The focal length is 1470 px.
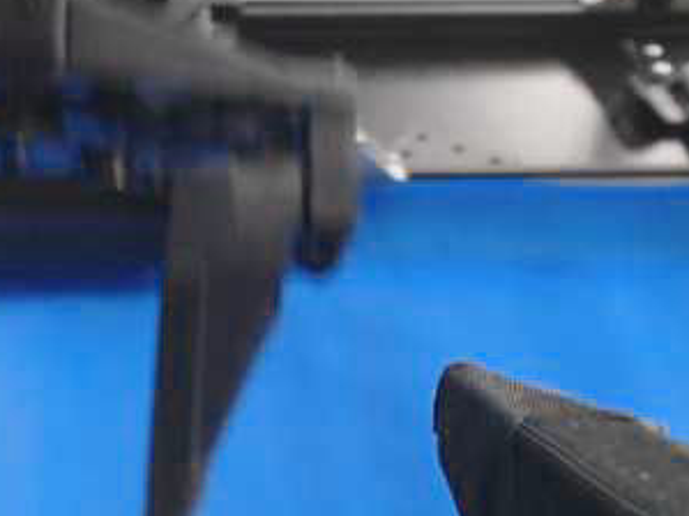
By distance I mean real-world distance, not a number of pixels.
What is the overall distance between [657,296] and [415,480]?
0.164 metres

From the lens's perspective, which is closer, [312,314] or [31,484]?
[31,484]

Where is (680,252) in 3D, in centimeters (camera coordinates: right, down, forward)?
(15.4, -0.2, 70.0)

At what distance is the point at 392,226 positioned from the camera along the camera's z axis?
0.683m

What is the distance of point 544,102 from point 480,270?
0.155 metres

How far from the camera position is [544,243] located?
69.1cm

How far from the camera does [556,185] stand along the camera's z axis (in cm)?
69.3

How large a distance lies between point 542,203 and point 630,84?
0.151 meters

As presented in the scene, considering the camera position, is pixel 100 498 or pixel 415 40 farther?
pixel 415 40

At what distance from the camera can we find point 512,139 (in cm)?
77.1

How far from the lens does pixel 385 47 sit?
831 millimetres

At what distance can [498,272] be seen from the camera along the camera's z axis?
680 mm

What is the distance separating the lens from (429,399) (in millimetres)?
610

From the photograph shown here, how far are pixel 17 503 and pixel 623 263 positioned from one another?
0.997ft

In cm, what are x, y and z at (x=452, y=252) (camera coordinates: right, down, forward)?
(4.9, -0.2, 68.3)

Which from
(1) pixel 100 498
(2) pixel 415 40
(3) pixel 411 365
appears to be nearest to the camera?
(1) pixel 100 498

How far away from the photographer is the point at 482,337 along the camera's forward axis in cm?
64.5

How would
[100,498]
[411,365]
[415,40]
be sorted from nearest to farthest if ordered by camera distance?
[100,498]
[411,365]
[415,40]

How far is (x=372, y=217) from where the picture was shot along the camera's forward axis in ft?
2.240

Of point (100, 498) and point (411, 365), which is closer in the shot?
point (100, 498)

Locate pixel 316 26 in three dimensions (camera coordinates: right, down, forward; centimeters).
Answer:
(-1.6, -12.9, 82.9)

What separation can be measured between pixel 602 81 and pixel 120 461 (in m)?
0.382

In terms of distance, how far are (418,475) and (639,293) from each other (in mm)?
157
